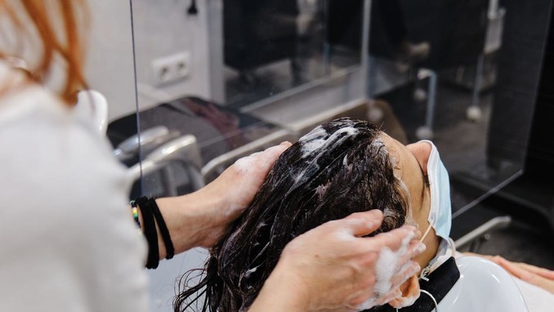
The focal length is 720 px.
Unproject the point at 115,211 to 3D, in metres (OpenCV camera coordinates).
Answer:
(-0.11, 0.04, 0.49)

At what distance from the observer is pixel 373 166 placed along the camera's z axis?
3.31ft

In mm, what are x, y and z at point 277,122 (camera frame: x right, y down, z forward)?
(1, -100, 2183)

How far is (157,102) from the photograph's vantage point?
171 centimetres

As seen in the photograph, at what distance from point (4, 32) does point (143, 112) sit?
1.04m

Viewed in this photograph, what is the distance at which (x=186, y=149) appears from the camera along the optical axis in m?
1.75

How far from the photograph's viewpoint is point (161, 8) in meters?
1.93

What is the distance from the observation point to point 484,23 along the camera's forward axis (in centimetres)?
243

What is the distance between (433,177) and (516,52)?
1449 millimetres

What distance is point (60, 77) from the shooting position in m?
0.75

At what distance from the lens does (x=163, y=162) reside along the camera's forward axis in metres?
1.70

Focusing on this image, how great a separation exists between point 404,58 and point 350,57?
0.69 ft

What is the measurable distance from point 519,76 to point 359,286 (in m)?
1.79

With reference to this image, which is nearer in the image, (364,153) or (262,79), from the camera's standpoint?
(364,153)

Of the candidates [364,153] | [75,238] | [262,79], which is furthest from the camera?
[262,79]

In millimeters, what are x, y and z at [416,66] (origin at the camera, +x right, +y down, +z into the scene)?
(501, -321, 2596)

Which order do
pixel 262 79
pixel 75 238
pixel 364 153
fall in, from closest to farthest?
pixel 75 238
pixel 364 153
pixel 262 79

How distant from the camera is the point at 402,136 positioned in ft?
6.32

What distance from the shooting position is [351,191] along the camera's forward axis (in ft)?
3.23

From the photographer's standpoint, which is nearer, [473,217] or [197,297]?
[197,297]

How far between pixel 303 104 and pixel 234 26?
357mm

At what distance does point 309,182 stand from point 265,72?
138cm
